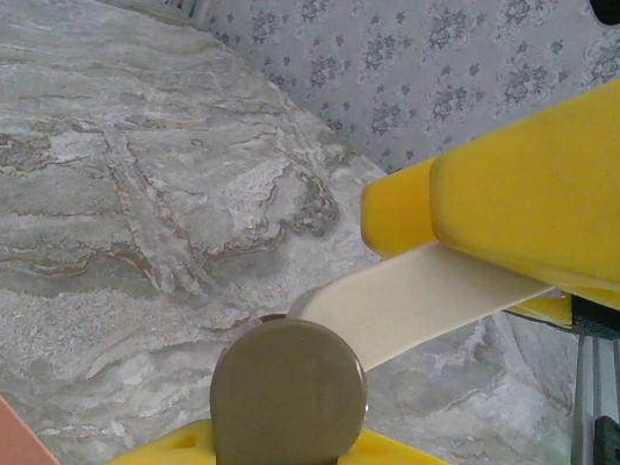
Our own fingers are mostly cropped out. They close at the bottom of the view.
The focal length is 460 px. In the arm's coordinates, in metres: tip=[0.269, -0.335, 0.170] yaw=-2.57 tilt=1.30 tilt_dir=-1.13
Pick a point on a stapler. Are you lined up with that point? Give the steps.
Stapler: pixel (287, 390)
Going straight down, the gripper lands at: (275, 451)
Gap right in the picture ≈ -0.009 m (measured in the arm's xy plane; from this camera angle, the point appears right of the landing spot)
Gap up in the picture ≈ -0.003 m
Picture right, in the arm's axes = (cos(yaw), sin(yaw)) = (cos(-2.57), sin(-2.57)) = (-0.841, -0.541)
Picture up, in the arm's axes = (-sin(yaw), cos(yaw)) = (0.541, -0.841)
Move = gap right × picture right + gap up × picture up = -0.009 × (-0.841, -0.541) + (-0.003) × (0.541, -0.841) = (0.006, 0.007) m
Target = tip + move = (0.269, -0.335) + (0.006, 0.007) = (0.275, -0.328) m
Distance to move = √(0.006² + 0.007²) = 0.009 m
Lined up (within 0.02 m)? 0.009 < 0.02, so yes
